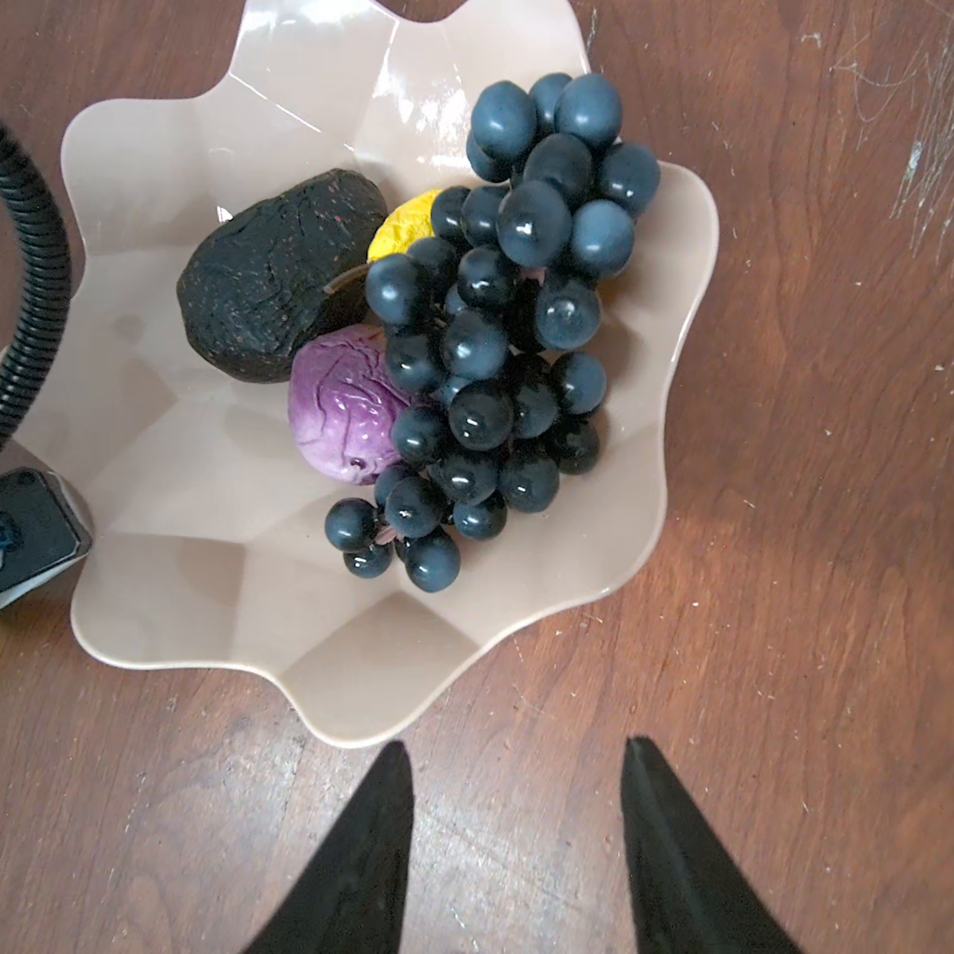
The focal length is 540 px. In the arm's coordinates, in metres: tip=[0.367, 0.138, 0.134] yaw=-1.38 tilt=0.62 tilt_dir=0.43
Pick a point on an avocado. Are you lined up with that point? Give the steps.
Avocado: at (273, 273)
Where the gripper would land if lowered vertically: (563, 642)
Gap right in the image ≈ -0.097 m
Gap up in the image ≈ 0.127 m
Image right, in the arm's axes = (cos(yaw), sin(yaw)) = (cos(-1.38), sin(-1.38)) = (0.190, -0.982)
Image up, in the arm's axes = (-sin(yaw), cos(yaw)) = (0.982, 0.190)
Move = gap right · image right + gap up · image up = -0.097 · (0.190, -0.982) + 0.127 · (0.982, 0.190) = (0.106, 0.119) m
Target = tip + move = (0.367, 0.138) + (0.106, 0.119) = (0.473, 0.257) m
Length of the move = √(0.106² + 0.119²) = 0.159 m
Lined up (within 0.02 m)? 0.159 ≥ 0.02, so no
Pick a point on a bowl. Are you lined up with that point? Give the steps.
Bowl: at (181, 579)
Where the gripper would land if lowered vertically: (563, 642)
Gap right in the image ≈ -0.139 m
Gap up in the image ≈ 0.025 m
Image right, in the arm's axes = (cos(yaw), sin(yaw)) = (cos(-1.38), sin(-1.38)) = (0.190, -0.982)
Image up, in the arm's axes = (-sin(yaw), cos(yaw)) = (0.982, 0.190)
Move = gap right · image right + gap up · image up = -0.139 · (0.190, -0.982) + 0.025 · (0.982, 0.190) = (-0.002, 0.141) m
Target = tip + move = (0.367, 0.138) + (-0.002, 0.141) = (0.365, 0.279) m
Length of the move = √((-0.002)² + 0.141²) = 0.141 m
Lined up (within 0.02 m)? 0.141 ≥ 0.02, so no
